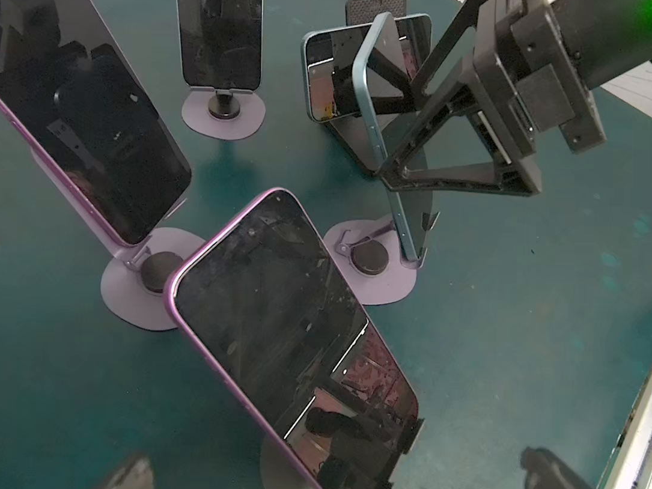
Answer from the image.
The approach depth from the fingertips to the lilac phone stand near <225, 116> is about 37.2 cm.
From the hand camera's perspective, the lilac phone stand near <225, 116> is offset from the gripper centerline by 1.2 cm up.
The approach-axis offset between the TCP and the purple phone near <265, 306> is 7.7 cm.
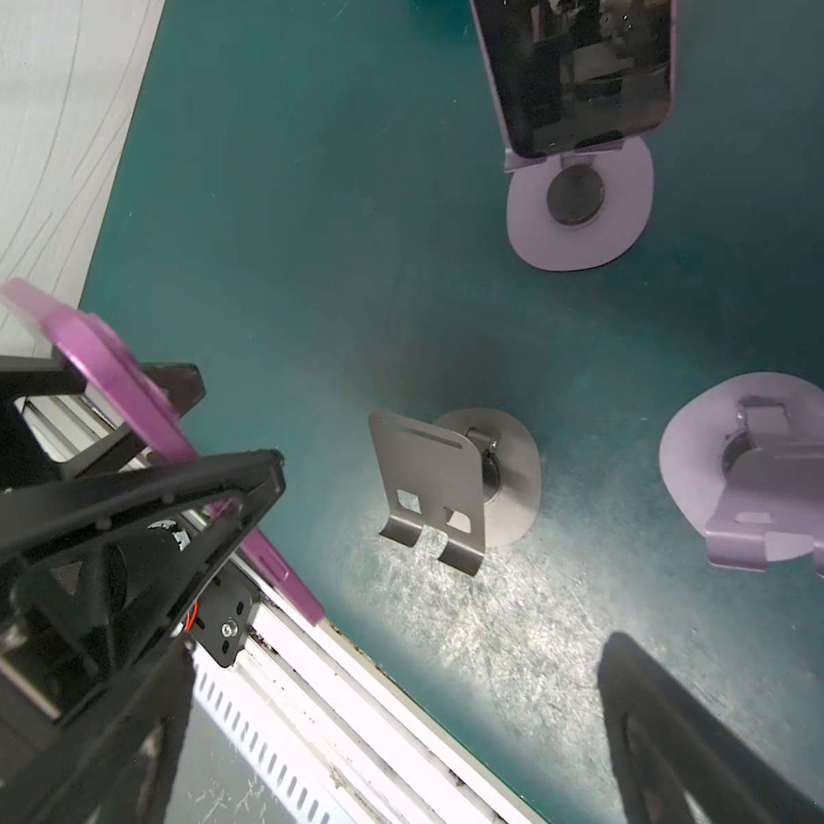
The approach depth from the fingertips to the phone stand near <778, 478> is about 6.2 cm.
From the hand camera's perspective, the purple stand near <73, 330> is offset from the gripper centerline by 5.4 cm up.
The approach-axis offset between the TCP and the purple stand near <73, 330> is 3.7 cm.
